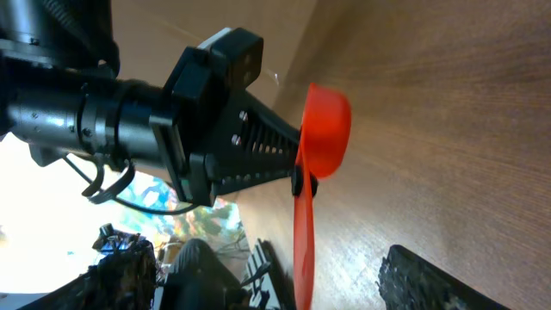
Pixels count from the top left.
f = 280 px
Give me the fingertip distance to the orange-red plastic scoop seen at (x=328, y=114). Give it in centimeters.
8.9
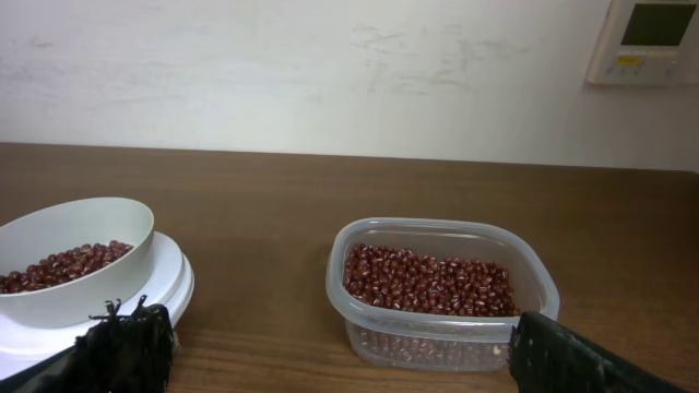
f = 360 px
Give me the fingertip distance to the white bowl seen at (x=98, y=219). Give it in centimeters.
32.1
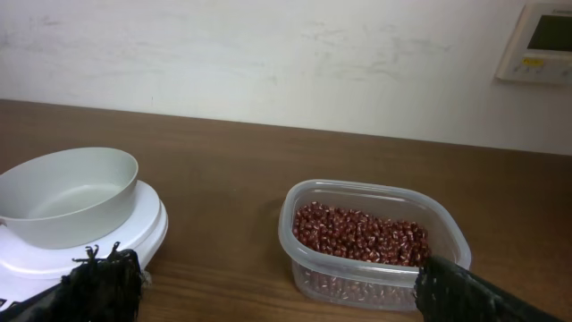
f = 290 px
Give me the fingertip distance to the white bowl seen at (x=66, y=191). Give it in centimeters.
32.4
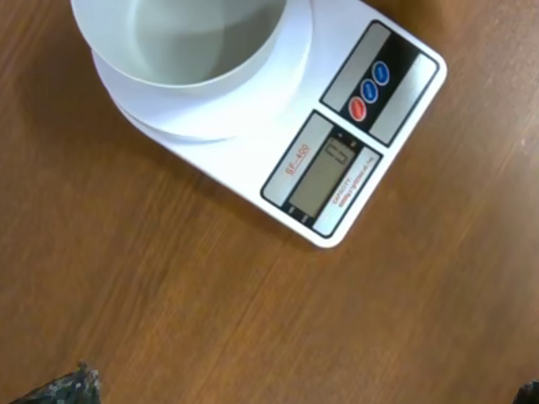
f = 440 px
Give me the fingertip distance to the scale seen at (x=294, y=138). Give it in centimeters.
22.2
